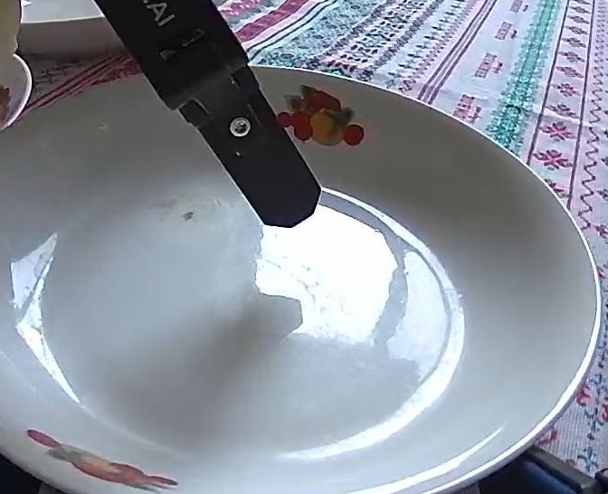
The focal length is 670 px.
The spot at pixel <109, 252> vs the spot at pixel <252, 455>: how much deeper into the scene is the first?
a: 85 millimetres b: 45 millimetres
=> b
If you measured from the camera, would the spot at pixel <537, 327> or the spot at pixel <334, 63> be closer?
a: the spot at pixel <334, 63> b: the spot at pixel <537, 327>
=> b
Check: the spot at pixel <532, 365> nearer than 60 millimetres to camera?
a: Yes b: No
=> b
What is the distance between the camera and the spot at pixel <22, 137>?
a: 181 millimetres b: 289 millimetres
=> a
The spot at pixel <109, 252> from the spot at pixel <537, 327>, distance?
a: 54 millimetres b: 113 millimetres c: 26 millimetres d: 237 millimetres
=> b
